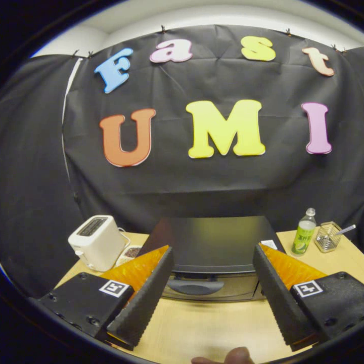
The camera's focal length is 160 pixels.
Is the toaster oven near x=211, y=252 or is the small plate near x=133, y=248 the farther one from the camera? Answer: Between the toaster oven near x=211, y=252 and the small plate near x=133, y=248, the object deeper in the scene is the small plate.
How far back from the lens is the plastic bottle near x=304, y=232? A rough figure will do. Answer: From where the picture was taken, the plastic bottle near x=304, y=232 is about 0.37 m away.
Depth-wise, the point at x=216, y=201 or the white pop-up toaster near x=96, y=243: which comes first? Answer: Of the white pop-up toaster near x=96, y=243 and the point at x=216, y=201, the one nearer the lens is the white pop-up toaster near x=96, y=243.
